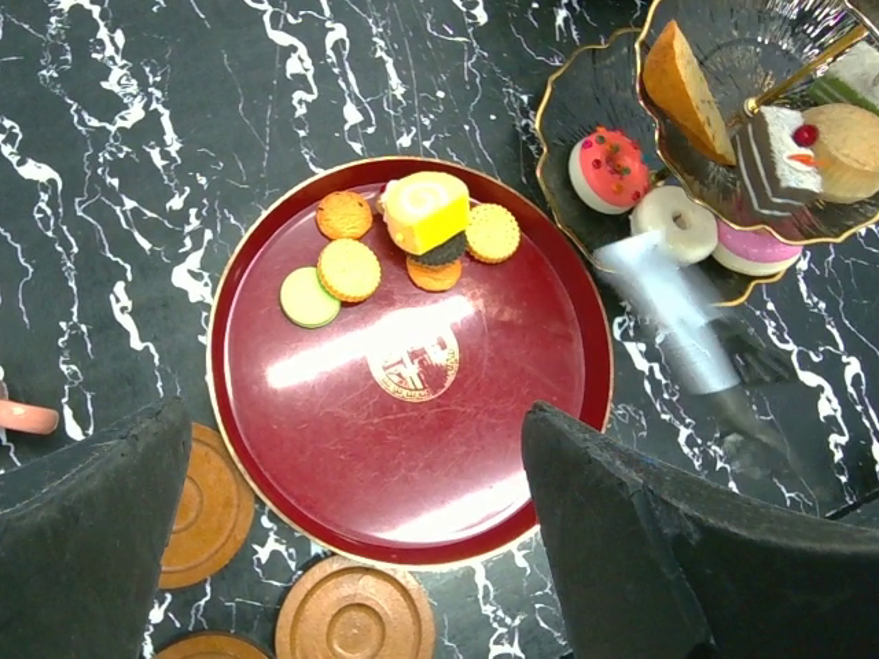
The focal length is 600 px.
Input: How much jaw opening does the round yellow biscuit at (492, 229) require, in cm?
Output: 4.4 cm wide.
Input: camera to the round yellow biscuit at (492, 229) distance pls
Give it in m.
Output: It's roughly 0.469 m from the lens.
